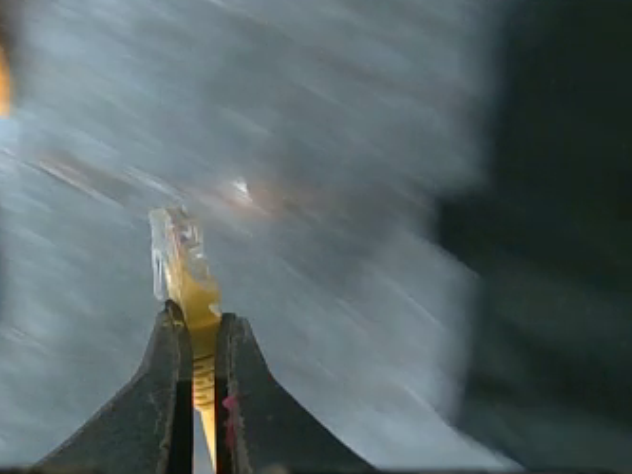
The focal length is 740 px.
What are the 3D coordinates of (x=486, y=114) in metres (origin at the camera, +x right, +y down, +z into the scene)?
(0.034, -0.024, 0.153)

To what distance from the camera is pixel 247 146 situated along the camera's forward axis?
0.545ft

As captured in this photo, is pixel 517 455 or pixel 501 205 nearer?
pixel 501 205

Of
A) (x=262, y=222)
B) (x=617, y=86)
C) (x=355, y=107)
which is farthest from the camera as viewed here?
(x=262, y=222)

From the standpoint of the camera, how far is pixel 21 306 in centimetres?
20.6

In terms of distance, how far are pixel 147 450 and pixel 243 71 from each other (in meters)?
0.096

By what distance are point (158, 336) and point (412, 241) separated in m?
0.071

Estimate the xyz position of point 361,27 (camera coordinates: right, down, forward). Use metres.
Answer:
(0.009, -0.041, 0.148)

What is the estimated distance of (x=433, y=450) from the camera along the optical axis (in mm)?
212

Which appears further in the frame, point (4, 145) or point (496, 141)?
point (4, 145)

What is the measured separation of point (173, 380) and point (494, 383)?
104 millimetres

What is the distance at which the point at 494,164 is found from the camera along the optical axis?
0.514 ft

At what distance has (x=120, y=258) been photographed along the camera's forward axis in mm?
190

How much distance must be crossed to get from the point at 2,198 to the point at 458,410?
131 mm

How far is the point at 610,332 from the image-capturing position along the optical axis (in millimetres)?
157

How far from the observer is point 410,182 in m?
0.166

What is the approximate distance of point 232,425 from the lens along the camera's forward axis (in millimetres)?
89

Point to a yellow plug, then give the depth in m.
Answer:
(181, 258), 0.145 m
